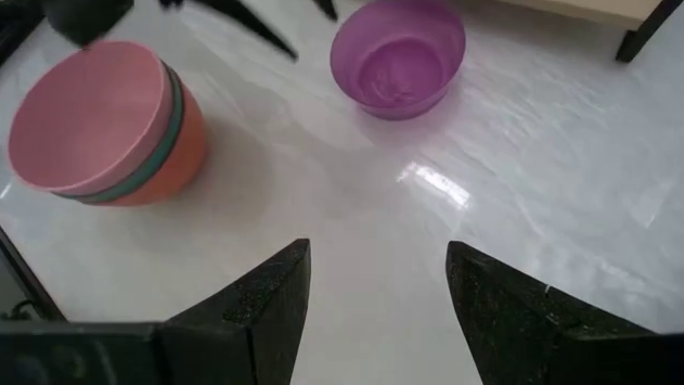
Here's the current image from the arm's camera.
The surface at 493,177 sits 11.6 inches from the camera.
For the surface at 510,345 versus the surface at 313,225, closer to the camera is the surface at 510,345.
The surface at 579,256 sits 10.3 inches from the camera.
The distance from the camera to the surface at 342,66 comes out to 13.1 inches.
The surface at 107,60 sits 12.7 inches from the camera.
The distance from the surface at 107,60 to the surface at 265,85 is 5.8 inches.
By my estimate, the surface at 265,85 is 15.3 inches from the camera.
